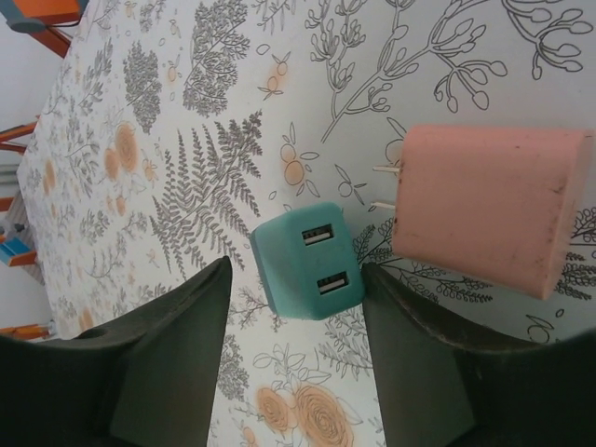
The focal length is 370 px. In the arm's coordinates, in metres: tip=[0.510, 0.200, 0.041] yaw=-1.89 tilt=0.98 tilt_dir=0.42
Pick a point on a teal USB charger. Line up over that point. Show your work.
Teal USB charger: pixel (307, 261)
Spot straight below the gripper: (295, 269)
Error right in the image ~ 0.015 m
Error up in the image ~ 0.009 m
Image right, in the arm's axes = (cos(yaw), sin(yaw)) = (cos(-1.89), sin(-1.89)) = (-0.314, -0.949)
Image up, in the arm's axes = (-sin(yaw), cos(yaw)) = (0.949, -0.314)
Move = error right * image right + error up * image up = 0.015 * (-0.314, -0.949) + 0.009 * (0.949, -0.314) = (0.004, -0.017) m
New position = tip + move = (0.510, 0.200) + (0.004, -0.017) = (0.514, 0.183) m
Distance to move = sqrt(0.004**2 + (-0.017)**2) = 0.017 m
Lined up before moving (within 0.02 m)? 0.017 < 0.02, so yes
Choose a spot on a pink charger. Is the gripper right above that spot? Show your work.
Pink charger: pixel (484, 210)
Spot straight below the gripper: (295, 269)
Error right in the image ~ 0.071 m
Error up in the image ~ 0.034 m
Image right, in the arm's axes = (cos(yaw), sin(yaw)) = (cos(-1.89), sin(-1.89)) = (-0.314, -0.949)
Image up, in the arm's axes = (-sin(yaw), cos(yaw)) = (0.949, -0.314)
Move = error right * image right + error up * image up = 0.071 * (-0.314, -0.949) + 0.034 * (0.949, -0.314) = (0.010, -0.078) m
New position = tip + move = (0.510, 0.200) + (0.010, -0.078) = (0.520, 0.122) m
Distance to move = sqrt(0.010**2 + (-0.078)**2) = 0.079 m
Lined up (within 0.02 m)? 0.079 >= 0.02, so no
